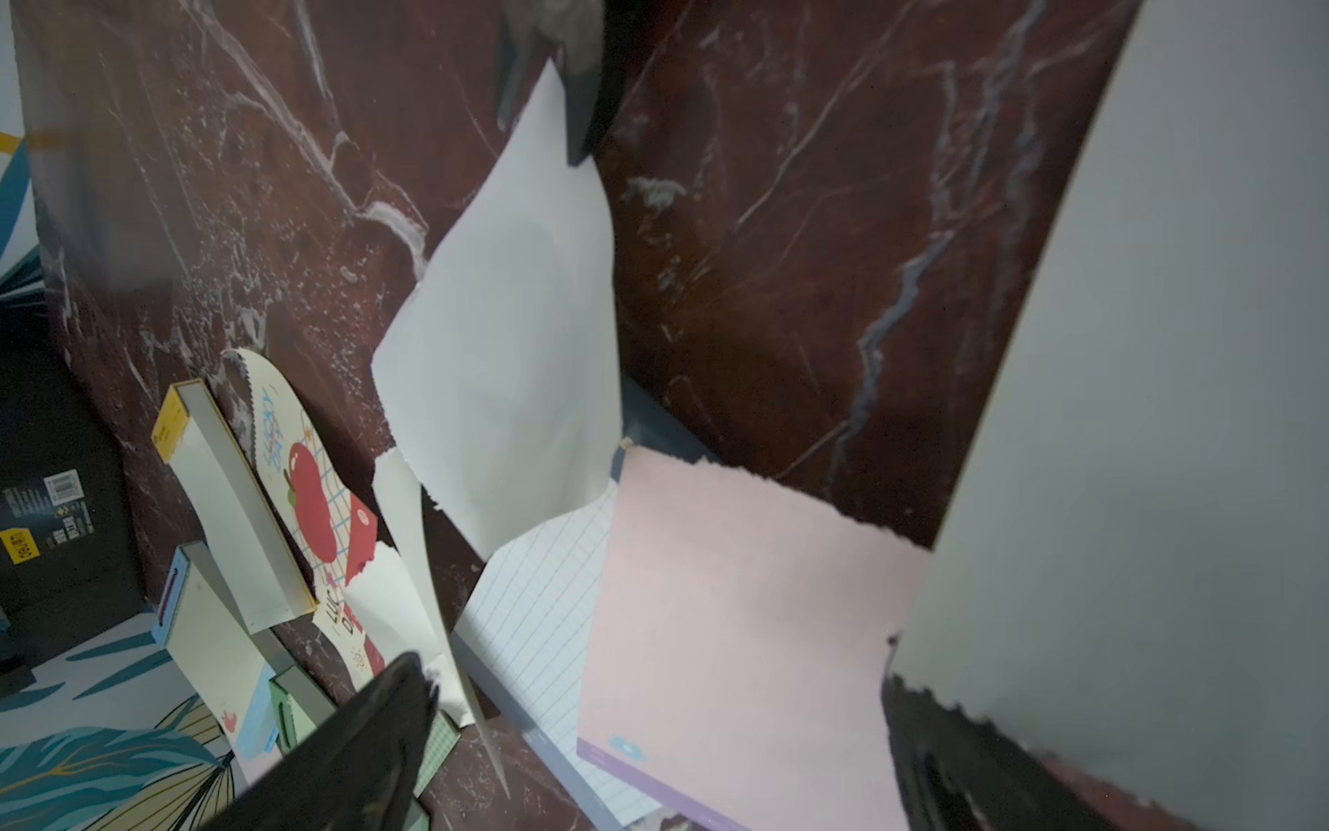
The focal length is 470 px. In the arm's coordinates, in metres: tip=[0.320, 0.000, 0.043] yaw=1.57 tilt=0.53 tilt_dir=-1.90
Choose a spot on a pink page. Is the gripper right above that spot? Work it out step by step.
Pink page: at (740, 611)
Spot straight below the gripper: (708, 595)
Gap right in the picture ≈ 0.009 m
Gap up in the picture ≈ -0.002 m
Picture right, in the arm's axes = (cos(yaw), sin(yaw)) = (cos(1.57), sin(1.57)) = (0.001, 1.000)
Picture up, in the arm's axes = (-sin(yaw), cos(yaw)) = (-1.000, 0.001)
Move = gap right * picture right + gap up * picture up = 0.009 * (0.001, 1.000) + (-0.002) * (-1.000, 0.001) = (0.002, 0.009) m
Target = tip + move = (0.320, 0.000) + (0.002, 0.009) = (0.322, 0.009) m
Length of the move = sqrt(0.002^2 + 0.009^2) = 0.009 m
Lined up (within 0.02 m)? 0.009 < 0.02, so yes
